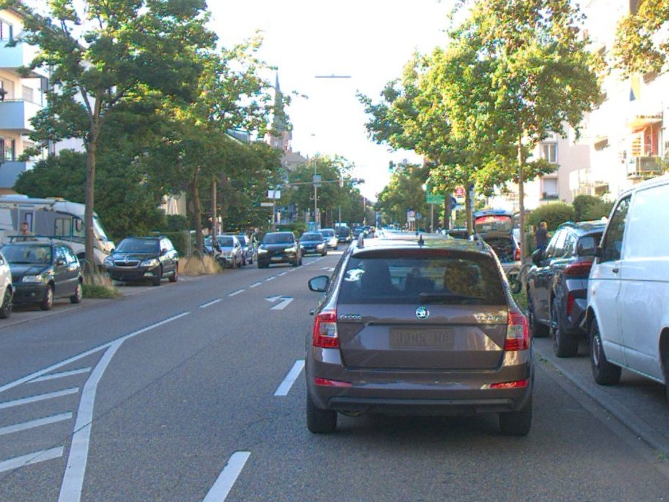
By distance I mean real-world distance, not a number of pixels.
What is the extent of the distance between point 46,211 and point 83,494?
41.3 m

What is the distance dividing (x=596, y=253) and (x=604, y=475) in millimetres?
4221

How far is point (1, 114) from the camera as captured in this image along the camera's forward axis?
187 ft

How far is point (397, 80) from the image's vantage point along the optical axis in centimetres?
5493

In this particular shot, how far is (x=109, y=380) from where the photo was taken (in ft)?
40.8

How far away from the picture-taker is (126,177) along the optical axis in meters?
52.6

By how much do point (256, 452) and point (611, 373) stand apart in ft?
15.3

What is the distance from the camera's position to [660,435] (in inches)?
344

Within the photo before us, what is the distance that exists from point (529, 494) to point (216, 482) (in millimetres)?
1908

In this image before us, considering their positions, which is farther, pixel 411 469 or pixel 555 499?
pixel 411 469

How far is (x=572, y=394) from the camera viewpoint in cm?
1119

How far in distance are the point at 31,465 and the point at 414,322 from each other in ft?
8.76

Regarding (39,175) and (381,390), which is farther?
(39,175)

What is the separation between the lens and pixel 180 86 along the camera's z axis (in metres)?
27.9

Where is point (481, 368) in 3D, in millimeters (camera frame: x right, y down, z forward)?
(1009, 770, 8036)

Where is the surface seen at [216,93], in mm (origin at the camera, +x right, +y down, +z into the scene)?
(-4571, -5877, 46178)

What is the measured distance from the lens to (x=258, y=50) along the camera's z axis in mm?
45665

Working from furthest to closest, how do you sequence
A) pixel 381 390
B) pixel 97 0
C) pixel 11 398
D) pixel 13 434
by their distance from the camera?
pixel 97 0
pixel 11 398
pixel 13 434
pixel 381 390

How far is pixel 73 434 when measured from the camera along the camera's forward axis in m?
9.02

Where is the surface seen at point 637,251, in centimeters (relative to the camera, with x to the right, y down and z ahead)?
(264, 0, 1009)

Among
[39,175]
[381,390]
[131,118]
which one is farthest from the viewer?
[39,175]

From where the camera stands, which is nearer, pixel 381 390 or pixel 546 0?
pixel 381 390

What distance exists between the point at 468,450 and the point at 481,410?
0.40 metres
